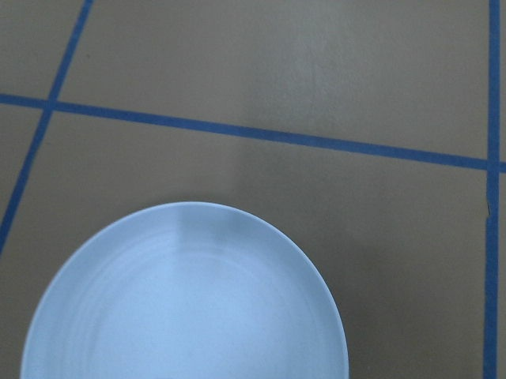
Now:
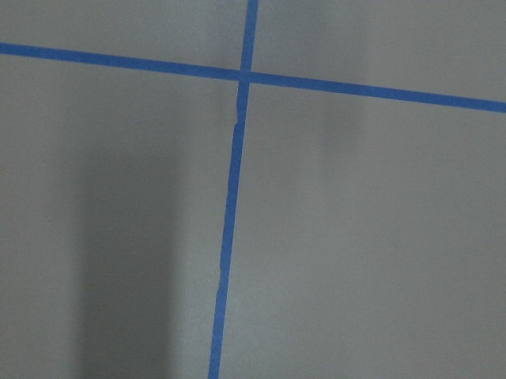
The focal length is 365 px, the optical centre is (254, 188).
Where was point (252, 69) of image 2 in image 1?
[500, 159]
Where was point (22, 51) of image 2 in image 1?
[256, 134]
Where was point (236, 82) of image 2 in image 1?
[484, 171]
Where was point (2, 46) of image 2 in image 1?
[237, 128]
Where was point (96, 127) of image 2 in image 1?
[328, 213]
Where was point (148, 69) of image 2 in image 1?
[385, 155]
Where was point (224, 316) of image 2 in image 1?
out of view
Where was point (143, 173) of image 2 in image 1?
[381, 268]
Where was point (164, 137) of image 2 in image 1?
[405, 228]
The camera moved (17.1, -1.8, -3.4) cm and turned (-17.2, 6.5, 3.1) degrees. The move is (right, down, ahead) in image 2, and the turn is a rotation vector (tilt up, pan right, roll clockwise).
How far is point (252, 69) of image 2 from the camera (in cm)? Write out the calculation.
Same point in image 1: (500, 159)
Lens distortion: small
Corrected for the turn = (500, 159) rotated by (17.2, -6.5, -3.1) degrees = (454, 36)
Disparity in x = 454 - 252 = 202 px
Pixels from centre = 454 - 254 = 200 px
Depth = (focal length * move right - pixels from centre * move ahead) / disparity = (365 * 17.1 - 200 * (-3.4)) / 202 = (6241.5 - (-680)) / 202 = 6921.5 / 202 = 34.3 cm
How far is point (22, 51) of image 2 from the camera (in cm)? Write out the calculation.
Same point in image 1: (256, 134)
Lens distortion: small
Corrected for the turn = (256, 134) rotated by (17.2, -6.5, -3.1) degrees = (206, 13)
Disparity in x = 206 - 22 = 184 px
Pixels from centre = 206 - 254 = -48 px
Depth = (focal length * move right - pixels from centre * move ahead) / disparity = (365 * 17.1 - (-48) * (-3.4)) / 184 = (6241.5 - 163.2) / 184 = 6078.3 / 184 = 33.0 cm
